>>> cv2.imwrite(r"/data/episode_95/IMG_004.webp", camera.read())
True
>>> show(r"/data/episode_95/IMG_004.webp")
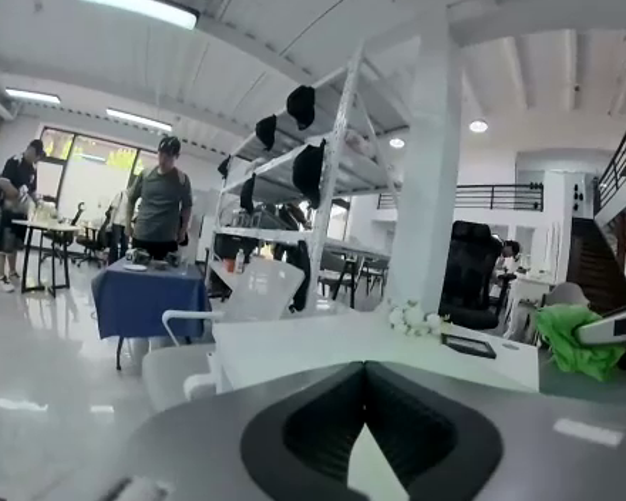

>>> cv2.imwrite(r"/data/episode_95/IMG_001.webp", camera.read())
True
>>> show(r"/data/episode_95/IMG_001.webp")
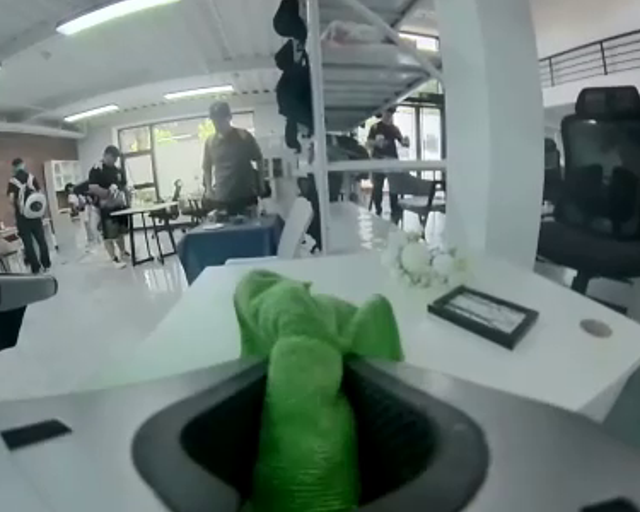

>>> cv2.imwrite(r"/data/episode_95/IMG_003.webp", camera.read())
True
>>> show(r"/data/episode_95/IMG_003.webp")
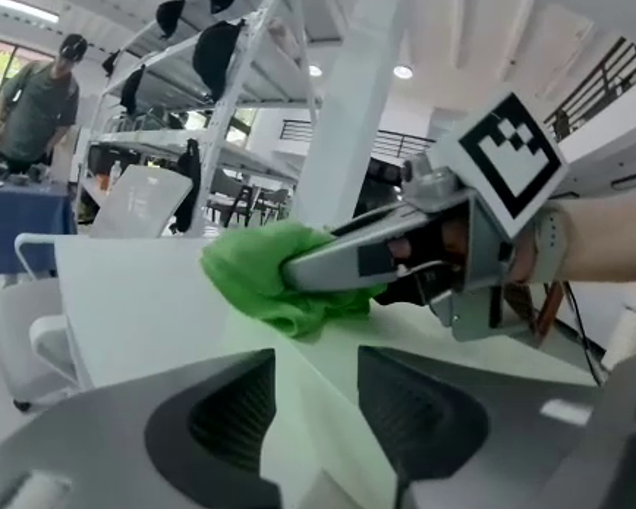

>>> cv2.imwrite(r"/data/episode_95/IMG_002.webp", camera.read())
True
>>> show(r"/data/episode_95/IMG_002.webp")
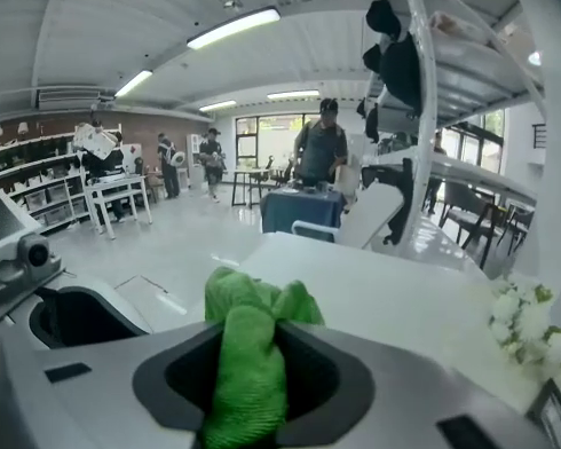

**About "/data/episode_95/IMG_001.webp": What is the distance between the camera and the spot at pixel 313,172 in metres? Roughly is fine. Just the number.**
0.8

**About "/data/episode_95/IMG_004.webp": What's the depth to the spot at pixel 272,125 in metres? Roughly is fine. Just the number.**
1.4

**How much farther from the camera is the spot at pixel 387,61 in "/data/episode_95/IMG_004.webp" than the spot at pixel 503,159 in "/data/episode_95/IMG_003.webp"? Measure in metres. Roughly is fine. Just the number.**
1.4

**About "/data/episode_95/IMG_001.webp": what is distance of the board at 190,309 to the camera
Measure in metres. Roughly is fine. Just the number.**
0.5

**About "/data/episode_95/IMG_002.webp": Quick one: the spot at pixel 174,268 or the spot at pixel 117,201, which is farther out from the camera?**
spot at pixel 117,201

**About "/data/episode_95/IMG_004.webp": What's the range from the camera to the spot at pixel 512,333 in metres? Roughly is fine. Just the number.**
1.9

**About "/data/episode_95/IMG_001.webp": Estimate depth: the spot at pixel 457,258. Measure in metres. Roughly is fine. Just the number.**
0.5

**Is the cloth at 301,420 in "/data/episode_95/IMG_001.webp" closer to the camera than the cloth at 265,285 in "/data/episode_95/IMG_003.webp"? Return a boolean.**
true

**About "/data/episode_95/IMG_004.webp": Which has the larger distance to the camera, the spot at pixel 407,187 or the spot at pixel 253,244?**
spot at pixel 253,244

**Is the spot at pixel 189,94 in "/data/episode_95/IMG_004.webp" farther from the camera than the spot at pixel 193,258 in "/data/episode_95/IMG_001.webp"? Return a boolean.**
true

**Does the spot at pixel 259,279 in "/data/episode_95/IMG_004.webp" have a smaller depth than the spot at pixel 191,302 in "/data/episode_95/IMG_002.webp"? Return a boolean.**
true

